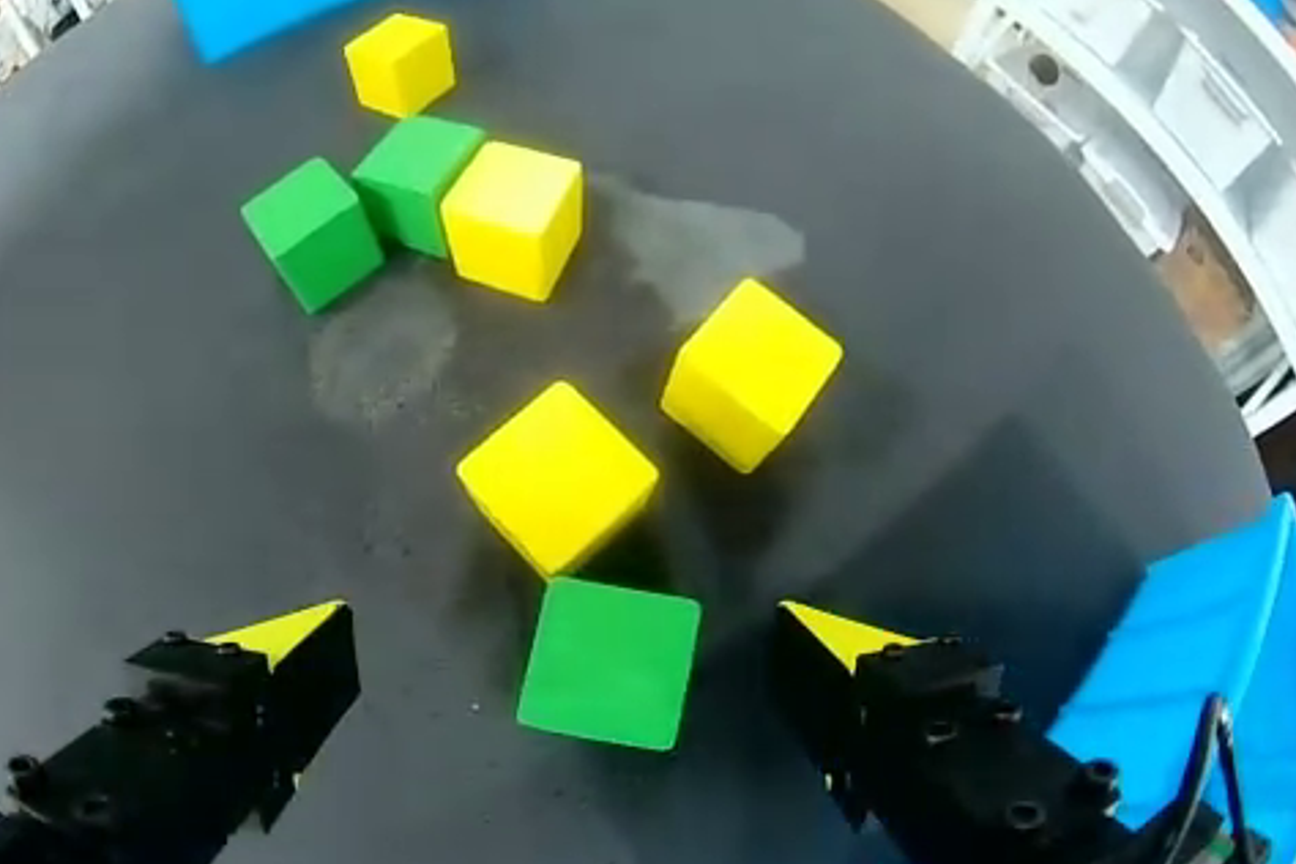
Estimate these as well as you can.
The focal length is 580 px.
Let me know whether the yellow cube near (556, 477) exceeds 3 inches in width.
no
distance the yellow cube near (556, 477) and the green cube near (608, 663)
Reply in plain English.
A straight line from the yellow cube near (556, 477) to the green cube near (608, 663) would be 1.5 inches long.
